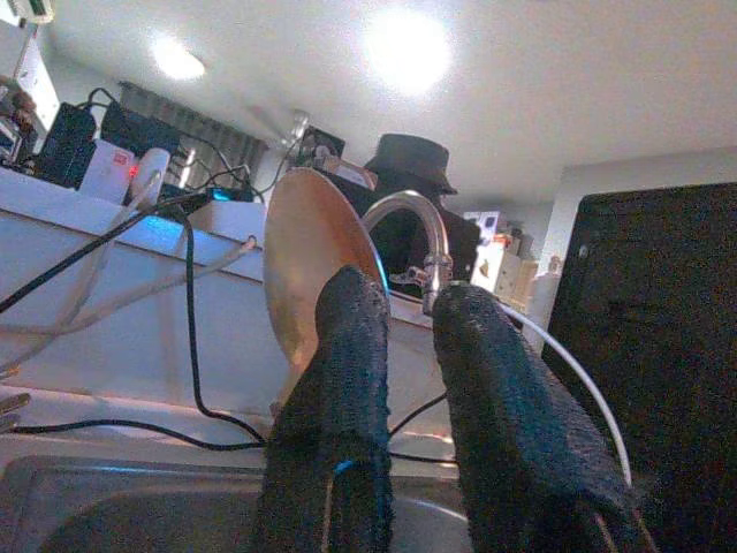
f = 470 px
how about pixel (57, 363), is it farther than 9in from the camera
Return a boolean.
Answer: True
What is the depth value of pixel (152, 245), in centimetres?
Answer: Depth: 47.0cm.
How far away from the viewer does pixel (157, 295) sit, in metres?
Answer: Around 0.488m.
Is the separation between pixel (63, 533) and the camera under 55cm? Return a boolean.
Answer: True
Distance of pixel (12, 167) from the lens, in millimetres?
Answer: Somewhere near 429mm.
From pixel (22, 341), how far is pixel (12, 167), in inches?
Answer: roughly 6.4in
